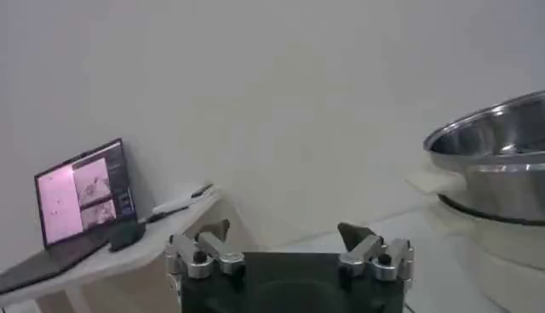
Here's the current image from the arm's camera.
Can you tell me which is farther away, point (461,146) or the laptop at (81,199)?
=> laptop at (81,199)
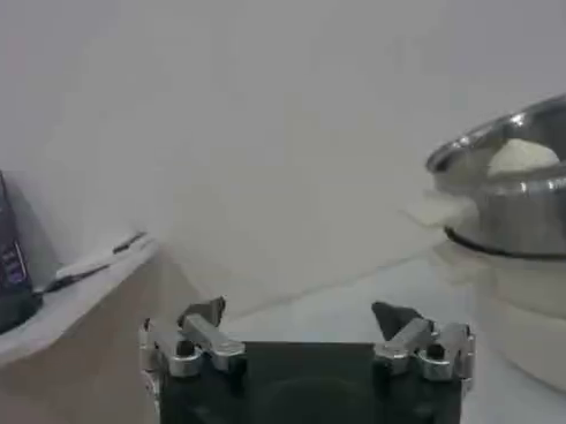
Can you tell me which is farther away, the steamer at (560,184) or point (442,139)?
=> point (442,139)
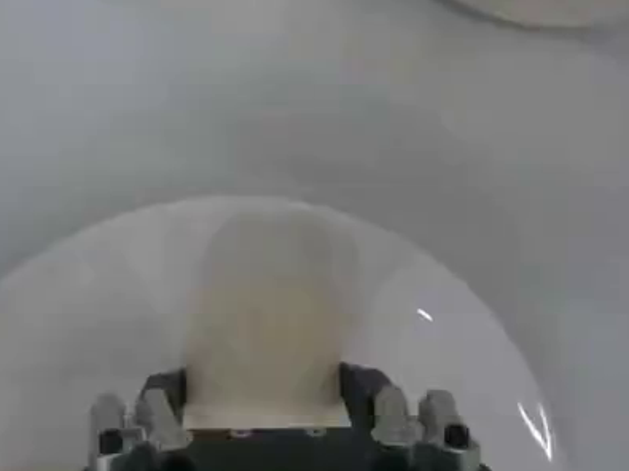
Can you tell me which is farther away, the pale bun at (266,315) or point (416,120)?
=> point (416,120)
